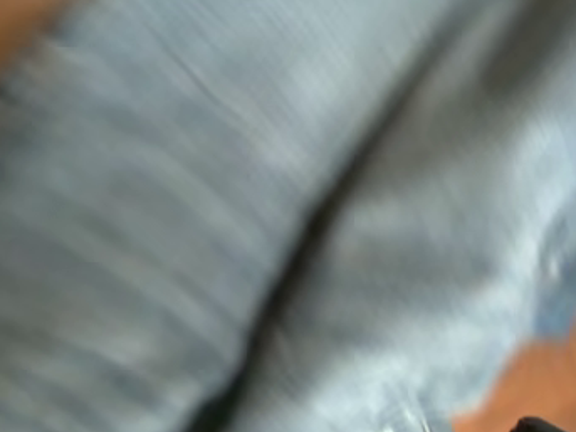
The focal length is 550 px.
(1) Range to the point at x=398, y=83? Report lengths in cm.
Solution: around 23.1 centimeters
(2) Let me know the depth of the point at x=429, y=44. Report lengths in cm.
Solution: around 23.1 centimeters
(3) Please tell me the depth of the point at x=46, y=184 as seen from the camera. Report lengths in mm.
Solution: around 196 millimeters
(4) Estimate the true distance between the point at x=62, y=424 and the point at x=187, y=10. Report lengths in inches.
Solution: around 7.0 inches
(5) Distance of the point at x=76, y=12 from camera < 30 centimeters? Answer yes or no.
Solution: yes
